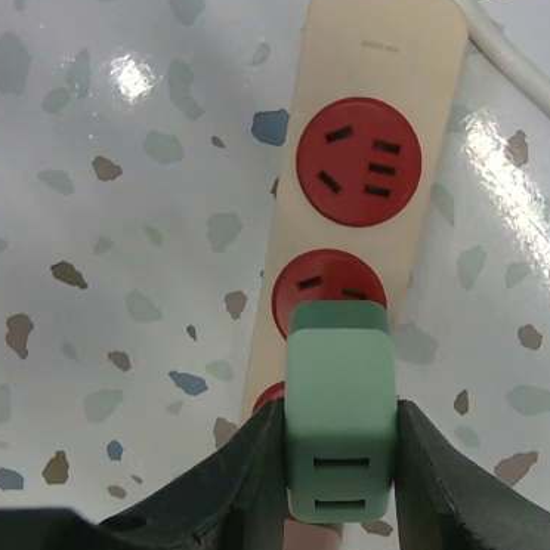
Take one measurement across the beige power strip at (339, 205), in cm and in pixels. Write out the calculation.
True size ≈ 4.5 cm
Edges: (277, 195), (423, 219)
Size in pixels = √((423 - 277)² + (219 - 195)²) = 148 px
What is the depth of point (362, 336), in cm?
14.5
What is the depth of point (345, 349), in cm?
14.2
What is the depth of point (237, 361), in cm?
22.8
